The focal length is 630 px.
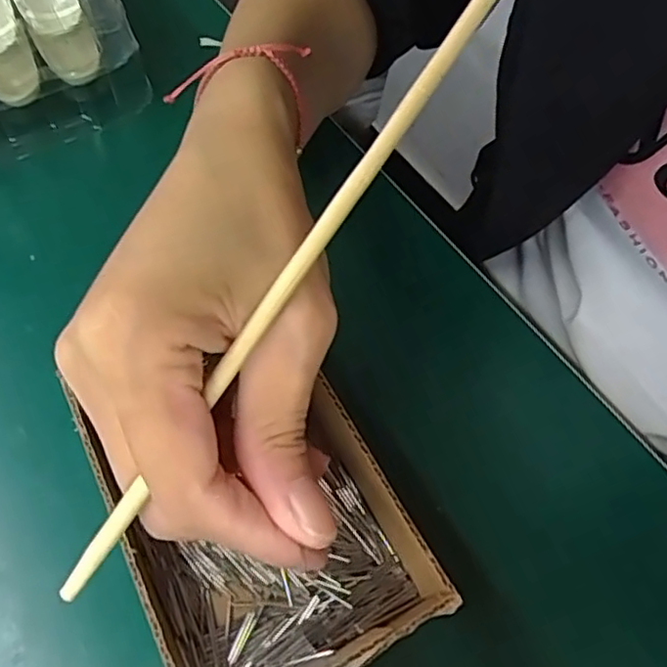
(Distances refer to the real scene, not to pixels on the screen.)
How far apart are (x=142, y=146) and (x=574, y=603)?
1.015 ft

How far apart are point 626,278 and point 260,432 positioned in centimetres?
23.8

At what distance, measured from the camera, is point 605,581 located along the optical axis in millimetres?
310

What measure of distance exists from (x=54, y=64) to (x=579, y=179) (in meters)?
0.243

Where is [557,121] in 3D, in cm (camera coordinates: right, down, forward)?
(8.4, -8.0, 23.4)

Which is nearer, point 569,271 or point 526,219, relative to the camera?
point 526,219

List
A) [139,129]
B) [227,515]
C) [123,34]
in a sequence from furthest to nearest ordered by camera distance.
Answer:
1. [139,129]
2. [123,34]
3. [227,515]

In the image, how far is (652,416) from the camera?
0.312 meters

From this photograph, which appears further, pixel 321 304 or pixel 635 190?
pixel 635 190

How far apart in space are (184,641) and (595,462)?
0.215 meters

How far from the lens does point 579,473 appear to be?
0.328m

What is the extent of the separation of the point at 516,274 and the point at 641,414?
4.00 inches

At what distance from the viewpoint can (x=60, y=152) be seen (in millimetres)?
301

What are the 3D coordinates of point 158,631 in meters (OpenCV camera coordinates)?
(-0.049, 0.082, 0.183)

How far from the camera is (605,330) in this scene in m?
0.325

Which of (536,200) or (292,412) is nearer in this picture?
(292,412)

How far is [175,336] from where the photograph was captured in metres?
0.144

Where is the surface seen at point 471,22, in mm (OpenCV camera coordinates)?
(36, -81, 156)

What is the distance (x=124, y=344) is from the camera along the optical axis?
14.0cm

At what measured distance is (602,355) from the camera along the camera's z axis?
0.324 metres

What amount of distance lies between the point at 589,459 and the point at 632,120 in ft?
0.561

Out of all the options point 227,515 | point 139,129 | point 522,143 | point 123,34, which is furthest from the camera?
point 139,129

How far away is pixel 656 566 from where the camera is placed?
12.01 inches
